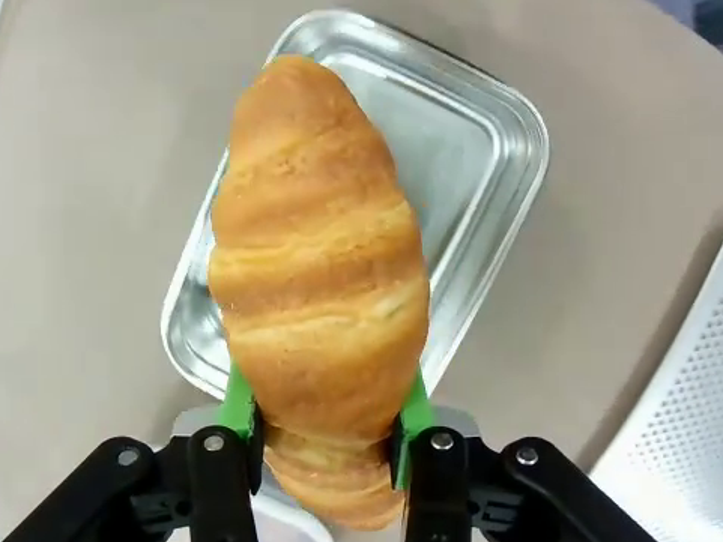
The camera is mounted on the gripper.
Question: Does the golden croissant-shaped bread at (320, 284) measure less than 20 mm from side to side?
[a] Yes [b] No
Answer: [b] No

Question: From the golden croissant-shaped bread at (320, 284), how far is the empty metal airtight container at (477, 132)?
[a] 93 mm [b] 700 mm [c] 357 mm [d] 183 mm
Answer: [d] 183 mm

Question: Find which of the empty metal airtight container at (477, 132) and the golden croissant-shaped bread at (320, 284) lies farther from the camera.
[a] the empty metal airtight container [b] the golden croissant-shaped bread
Answer: [a] the empty metal airtight container

